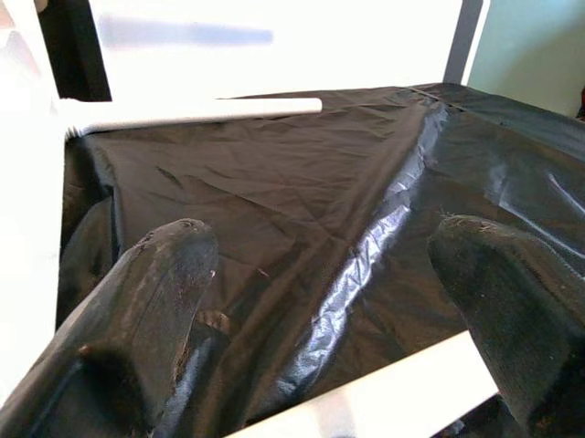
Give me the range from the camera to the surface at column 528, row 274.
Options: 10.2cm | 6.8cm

6.8cm

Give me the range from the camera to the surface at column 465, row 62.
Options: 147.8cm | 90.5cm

90.5cm

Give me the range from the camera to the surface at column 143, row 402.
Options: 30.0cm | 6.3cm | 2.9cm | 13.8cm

6.3cm

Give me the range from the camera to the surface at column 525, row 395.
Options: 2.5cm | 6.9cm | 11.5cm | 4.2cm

6.9cm

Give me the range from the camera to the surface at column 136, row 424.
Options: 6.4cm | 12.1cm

6.4cm

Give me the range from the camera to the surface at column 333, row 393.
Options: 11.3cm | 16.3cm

16.3cm

